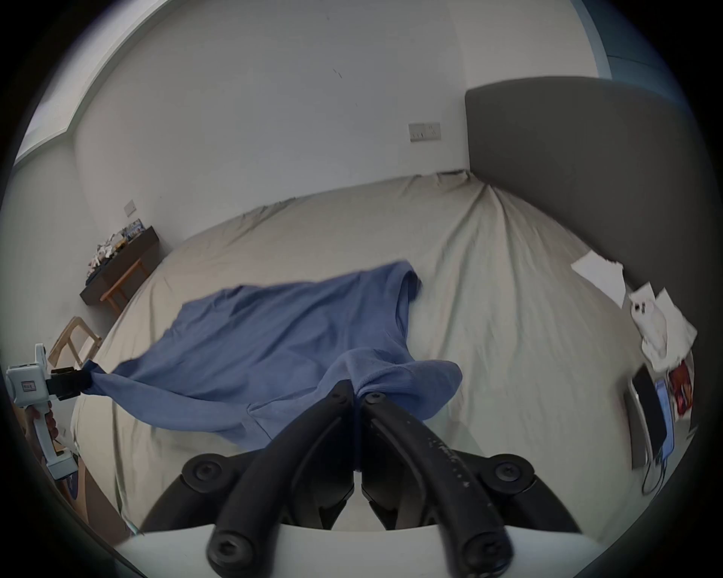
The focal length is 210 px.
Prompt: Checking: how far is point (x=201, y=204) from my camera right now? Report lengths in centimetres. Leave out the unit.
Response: 107.0

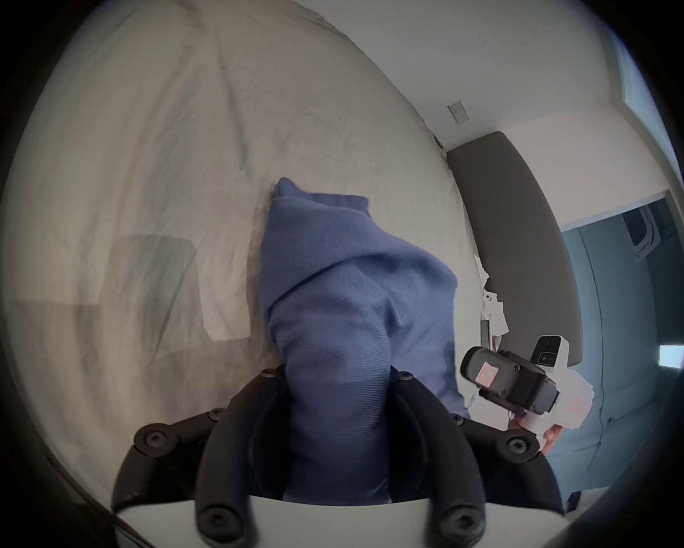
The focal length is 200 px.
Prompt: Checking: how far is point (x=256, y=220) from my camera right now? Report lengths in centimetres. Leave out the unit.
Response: 11.3

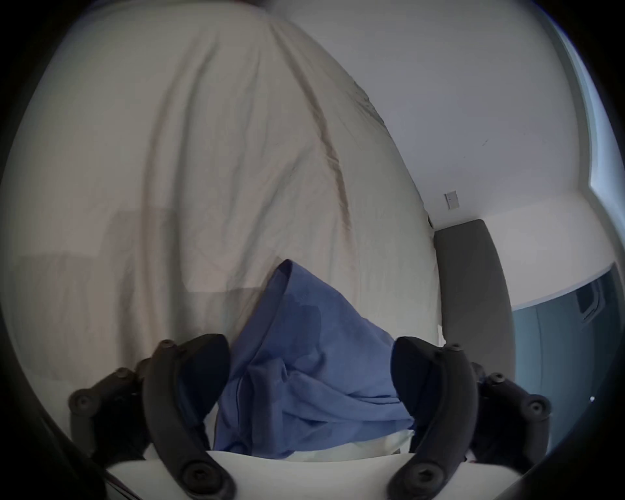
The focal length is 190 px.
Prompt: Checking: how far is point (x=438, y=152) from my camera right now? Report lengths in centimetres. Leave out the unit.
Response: 96.5

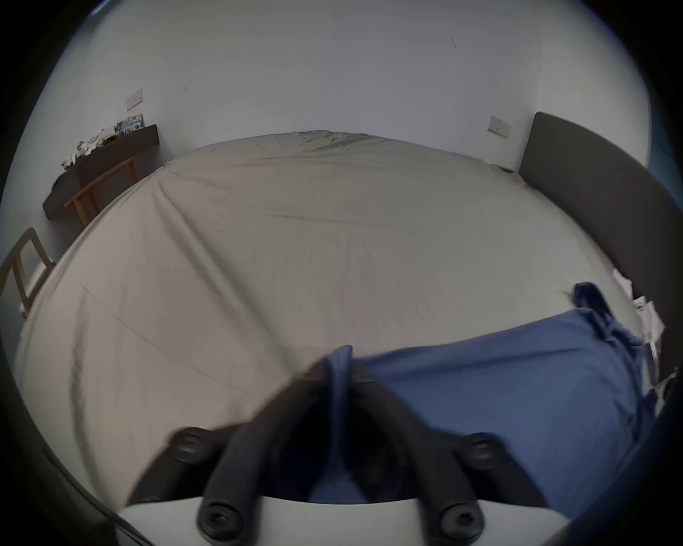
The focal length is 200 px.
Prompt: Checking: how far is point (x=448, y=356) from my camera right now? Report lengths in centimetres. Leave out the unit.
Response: 13.5

